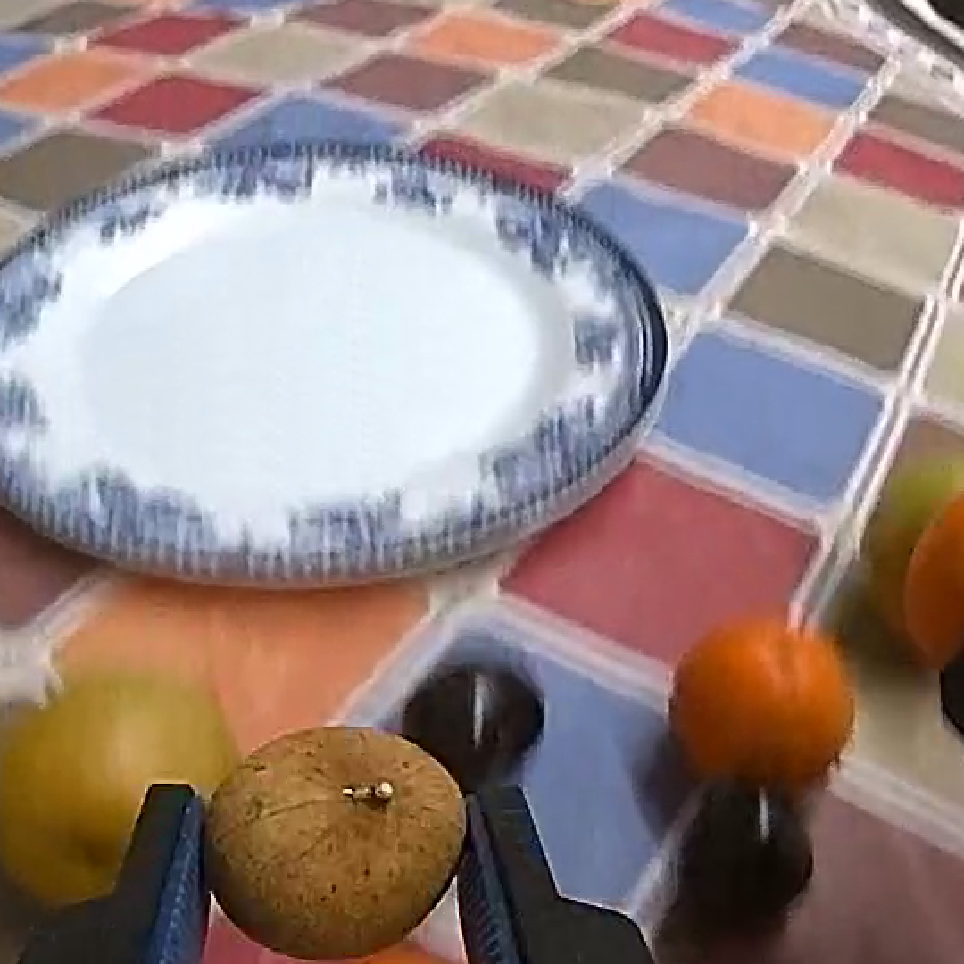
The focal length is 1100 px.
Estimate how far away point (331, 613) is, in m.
0.265
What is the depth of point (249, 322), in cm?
34.6
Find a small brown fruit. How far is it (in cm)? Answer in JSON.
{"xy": [338, 841], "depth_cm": 10.1}
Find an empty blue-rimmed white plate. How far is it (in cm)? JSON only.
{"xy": [302, 356], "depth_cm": 33.2}
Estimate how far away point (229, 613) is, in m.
0.265
